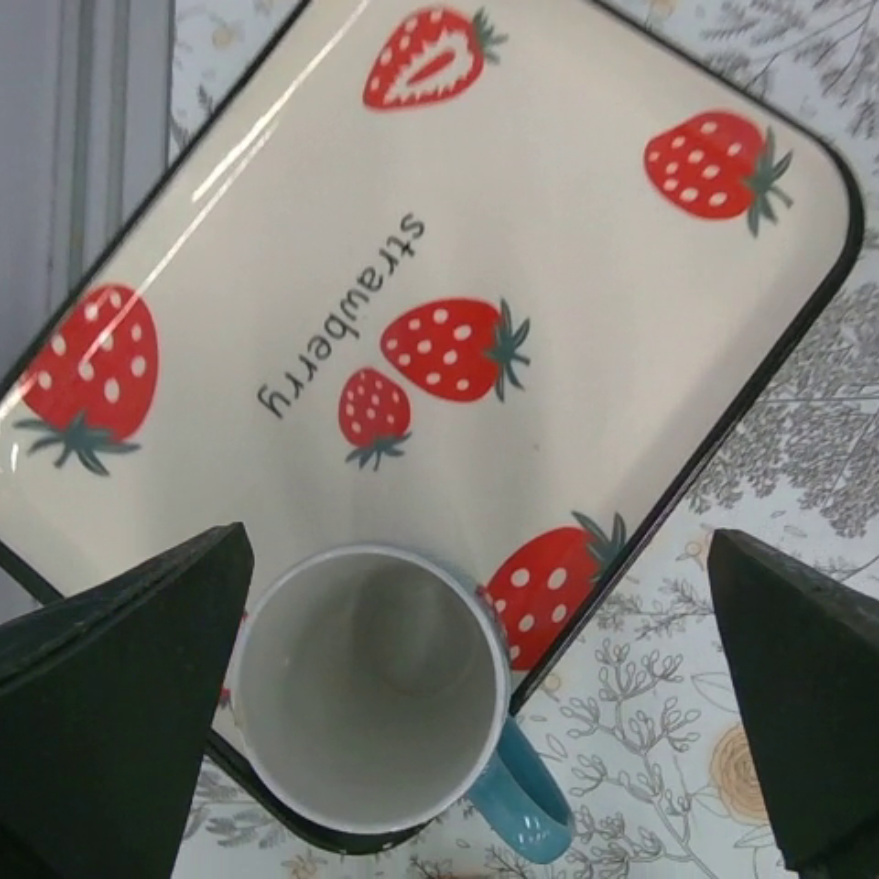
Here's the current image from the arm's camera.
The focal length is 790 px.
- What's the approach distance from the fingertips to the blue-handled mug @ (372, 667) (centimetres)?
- Approx. 5.5 centimetres
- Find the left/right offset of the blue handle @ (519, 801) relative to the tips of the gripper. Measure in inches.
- 0.5 inches right
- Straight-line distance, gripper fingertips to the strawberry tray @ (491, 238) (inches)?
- Approx. 8.9 inches
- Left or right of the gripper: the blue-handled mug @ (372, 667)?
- Left
